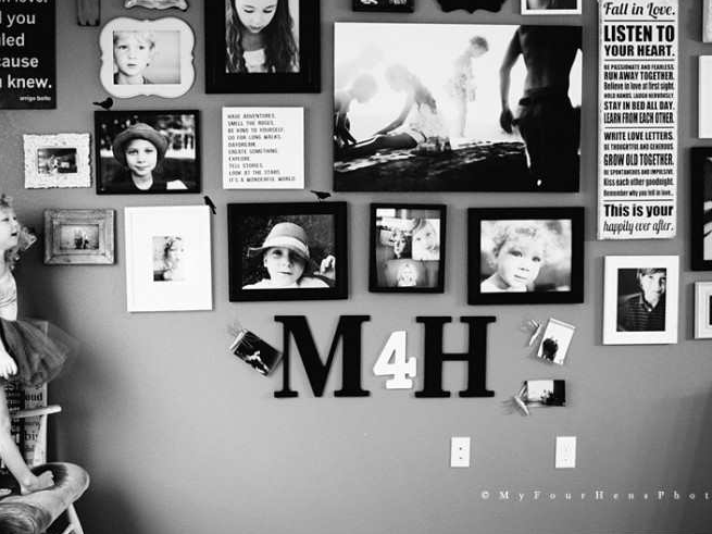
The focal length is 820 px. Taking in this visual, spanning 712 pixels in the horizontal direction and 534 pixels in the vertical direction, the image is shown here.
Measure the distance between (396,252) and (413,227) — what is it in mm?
109

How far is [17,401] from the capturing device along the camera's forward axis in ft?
9.30

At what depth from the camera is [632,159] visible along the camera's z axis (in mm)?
3058

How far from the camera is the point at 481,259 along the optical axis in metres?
3.01

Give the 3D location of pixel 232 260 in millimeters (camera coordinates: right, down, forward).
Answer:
(-445, -23, 2929)

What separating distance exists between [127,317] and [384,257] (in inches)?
37.5

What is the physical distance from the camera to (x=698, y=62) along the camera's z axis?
3.07m

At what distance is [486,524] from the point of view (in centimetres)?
310

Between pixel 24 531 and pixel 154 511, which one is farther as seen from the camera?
pixel 154 511

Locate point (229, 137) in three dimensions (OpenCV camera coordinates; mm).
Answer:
(-448, -459, 2896)

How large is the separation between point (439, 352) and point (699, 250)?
1.02 m

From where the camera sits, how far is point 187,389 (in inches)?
117

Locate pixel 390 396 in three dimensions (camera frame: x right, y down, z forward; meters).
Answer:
(0.13, 0.47, 3.04)

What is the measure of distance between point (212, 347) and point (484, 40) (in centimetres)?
147

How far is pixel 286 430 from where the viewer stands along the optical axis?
9.87 ft

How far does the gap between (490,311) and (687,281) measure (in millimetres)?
742

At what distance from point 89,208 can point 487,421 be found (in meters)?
1.64

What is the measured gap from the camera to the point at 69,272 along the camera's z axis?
2.89 metres

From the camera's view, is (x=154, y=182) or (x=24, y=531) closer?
(x=24, y=531)

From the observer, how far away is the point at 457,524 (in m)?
3.09
